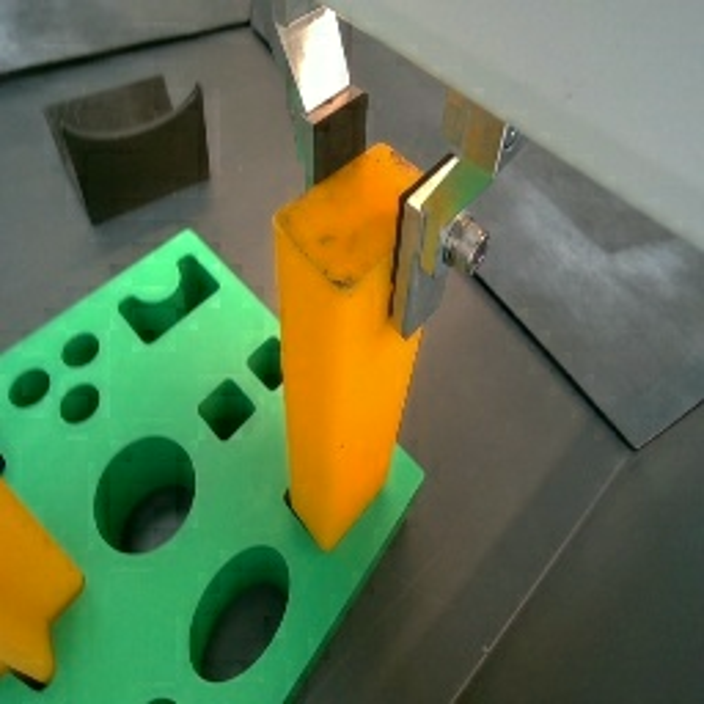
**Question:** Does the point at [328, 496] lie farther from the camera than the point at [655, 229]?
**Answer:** no

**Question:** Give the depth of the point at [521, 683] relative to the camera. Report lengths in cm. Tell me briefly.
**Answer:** It's roughly 22.1cm from the lens.

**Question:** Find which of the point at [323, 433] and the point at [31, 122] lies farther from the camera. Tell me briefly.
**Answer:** Farther: the point at [31, 122]

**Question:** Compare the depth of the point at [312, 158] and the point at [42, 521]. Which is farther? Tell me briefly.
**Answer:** It would be the point at [42, 521].

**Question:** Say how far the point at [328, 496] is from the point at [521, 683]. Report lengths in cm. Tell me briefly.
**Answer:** About 13.0cm, straight-line.

